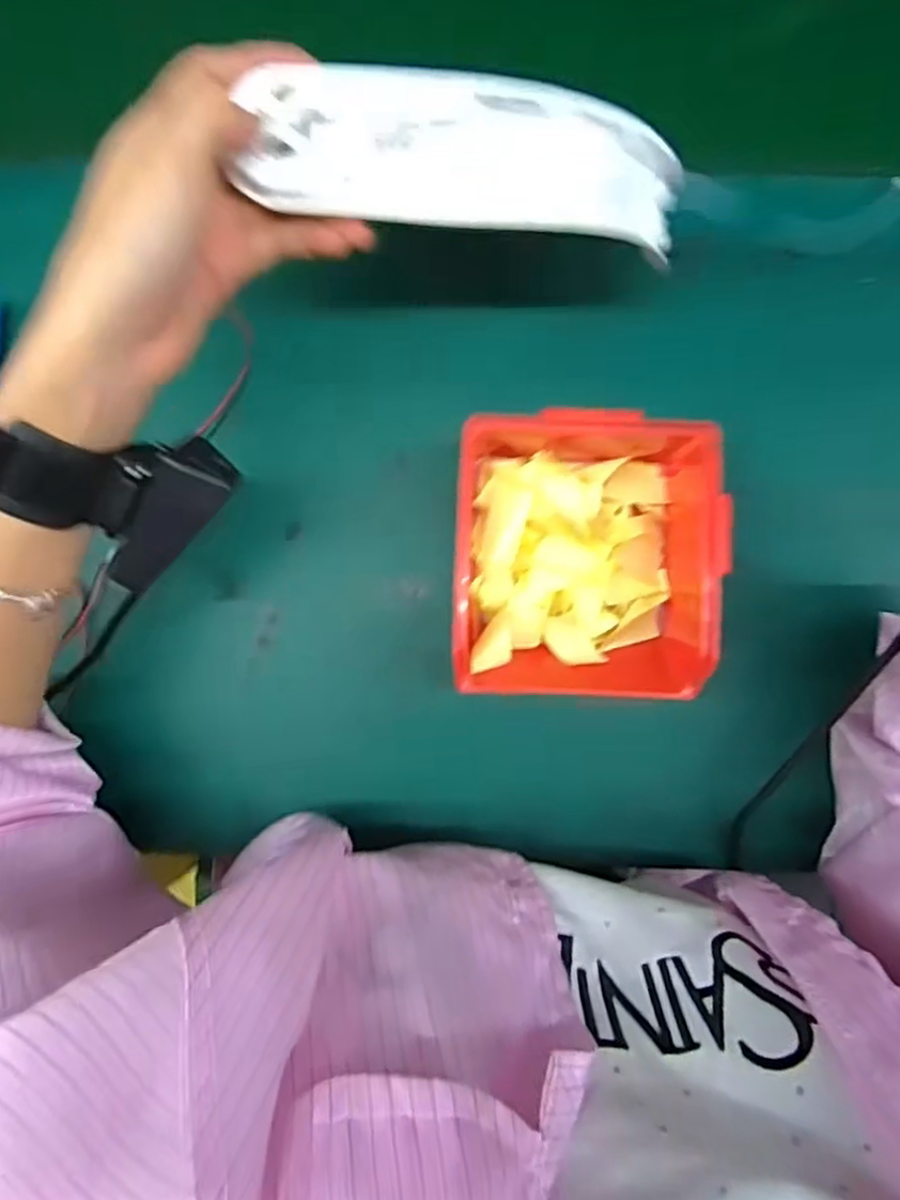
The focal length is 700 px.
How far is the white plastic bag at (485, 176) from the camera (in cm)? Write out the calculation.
Endpoints: (233, 102), (683, 165)
True size ~ 19.2 cm
Size in pixels = sqrt((683 - 233)**2 + (165 - 102)**2) = 454 px
Distance = focal length * true size / size in pixels = 700 * 19.2 / 454 = 29.6 cm
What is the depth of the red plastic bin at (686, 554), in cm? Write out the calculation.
Endpoints: (592, 409), (592, 696)
True size ~ 14.8 cm
Size in pixels = 696 - 409 = 287 px
Distance = focal length * true size / size in pixels = 700 * 14.8 / 287 = 36.1 cm
